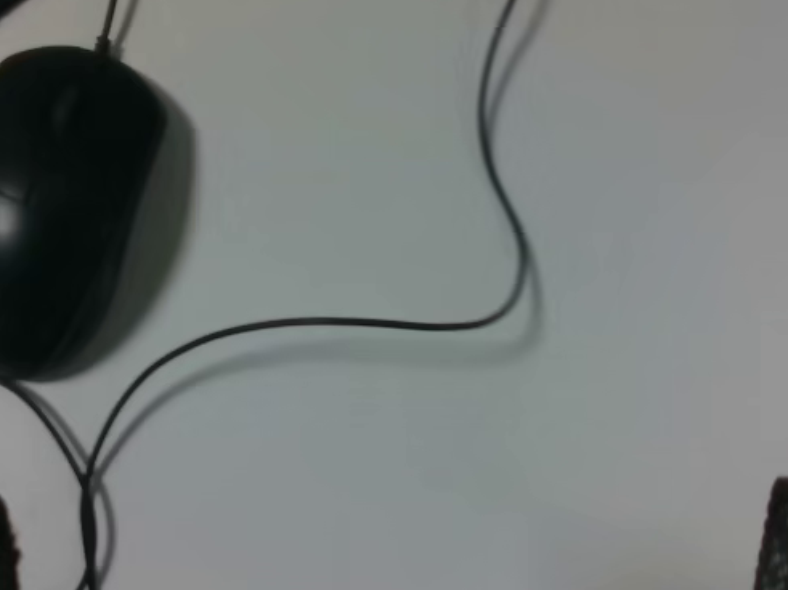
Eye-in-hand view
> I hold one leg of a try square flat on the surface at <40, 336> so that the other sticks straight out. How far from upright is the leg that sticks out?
45°
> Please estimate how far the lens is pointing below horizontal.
81°
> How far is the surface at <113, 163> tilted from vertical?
59°
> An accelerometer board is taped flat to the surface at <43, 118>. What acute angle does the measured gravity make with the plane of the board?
76°
